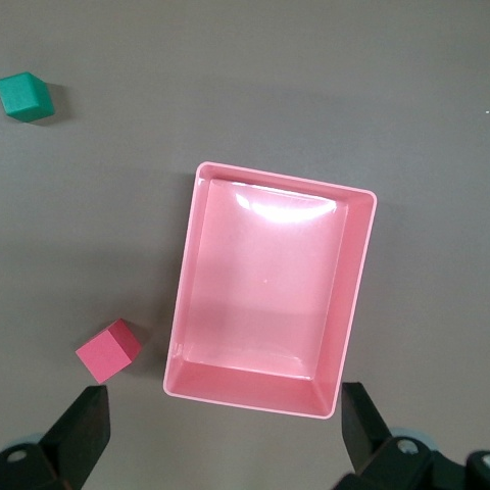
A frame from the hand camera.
[request] open gripper how much for the green cube in millimeters? A rough figure will do. Format: JSON
[reply] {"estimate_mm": 63}
[request] Estimate the camera's range to the green cube. Report lengths in millimeters. A rough figure will do. Format: JSON
[reply] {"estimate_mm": 547}
[request] Please tell me the depth of the pink bin as seen from the camera. Report lengths in millimeters. A rough figure will do. Format: JSON
[reply] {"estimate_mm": 621}
